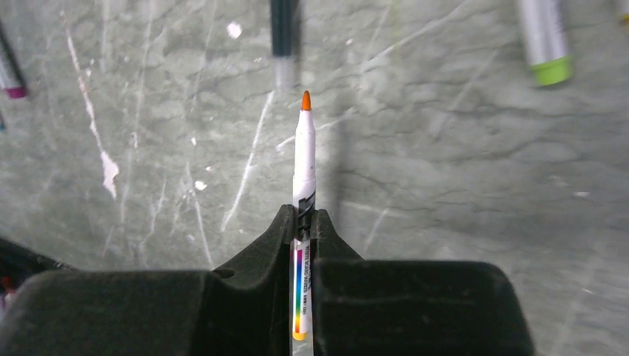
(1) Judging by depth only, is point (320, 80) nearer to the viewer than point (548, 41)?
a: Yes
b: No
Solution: b: No
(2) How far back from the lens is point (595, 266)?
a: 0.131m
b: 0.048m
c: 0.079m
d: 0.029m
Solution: a: 0.131m
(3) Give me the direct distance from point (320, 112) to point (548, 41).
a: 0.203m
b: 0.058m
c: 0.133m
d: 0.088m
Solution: d: 0.088m
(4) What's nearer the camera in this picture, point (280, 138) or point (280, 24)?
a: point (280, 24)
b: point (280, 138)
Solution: a: point (280, 24)
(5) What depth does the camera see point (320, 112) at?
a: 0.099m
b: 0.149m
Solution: b: 0.149m
